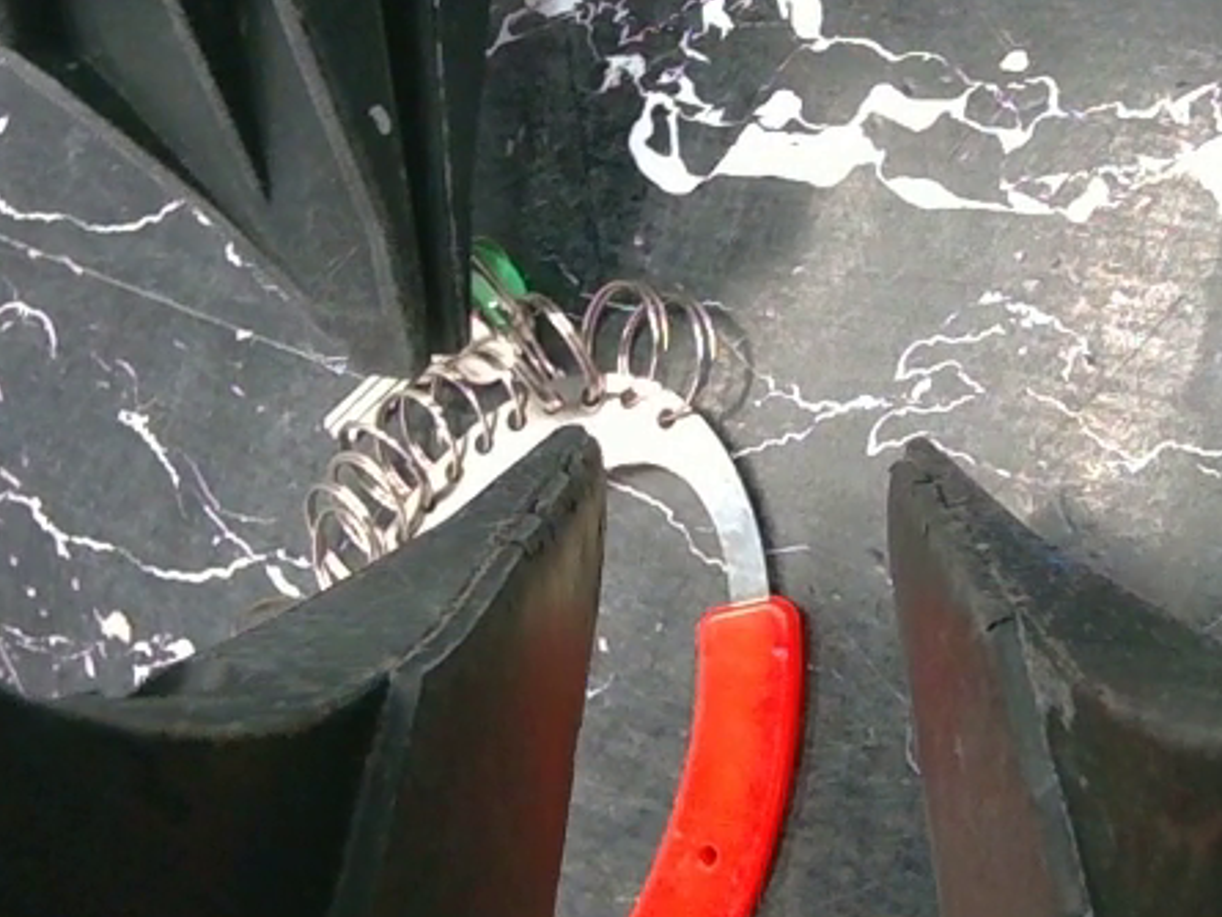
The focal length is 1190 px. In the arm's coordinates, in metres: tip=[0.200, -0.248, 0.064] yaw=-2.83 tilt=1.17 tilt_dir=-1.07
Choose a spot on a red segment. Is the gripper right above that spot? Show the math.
Red segment: at (731, 770)
Going straight down, the gripper lands at: (871, 492)
Offset right in the image ≈ -0.022 m
Offset up in the image ≈ -0.043 m
Image right, in the arm's axes = (cos(yaw), sin(yaw)) = (cos(-2.83), sin(-2.83)) = (-0.952, -0.307)
Image up, in the arm's axes = (-sin(yaw), cos(yaw)) = (0.307, -0.952)
Move = offset right × image right + offset up × image up = -0.022 × (-0.952, -0.307) + (-0.043) × (0.307, -0.952) = (0.008, 0.048) m
Target = tip + move = (0.200, -0.248) + (0.008, 0.048) = (0.208, -0.200) m
Length of the move = √(0.008² + 0.048²) = 0.049 m
Lined up (within 0.02 m)? 0.049 ≥ 0.02, so no
